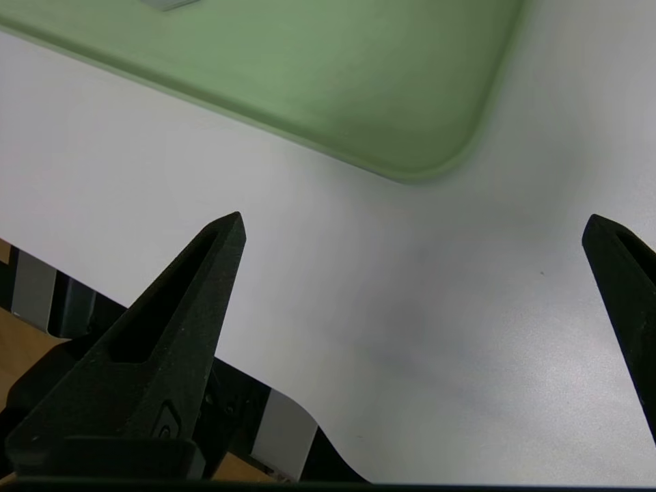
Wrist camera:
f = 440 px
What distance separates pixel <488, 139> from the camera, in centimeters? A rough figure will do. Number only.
19
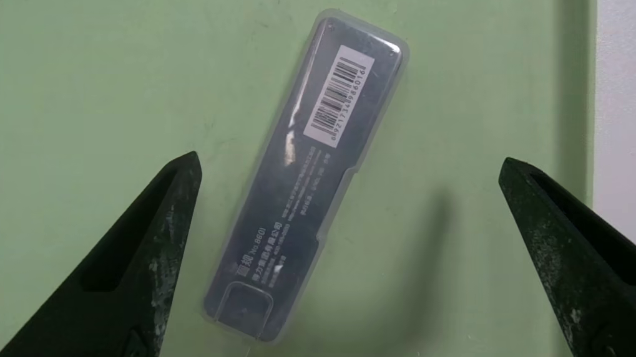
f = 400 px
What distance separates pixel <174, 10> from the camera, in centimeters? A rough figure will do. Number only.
16
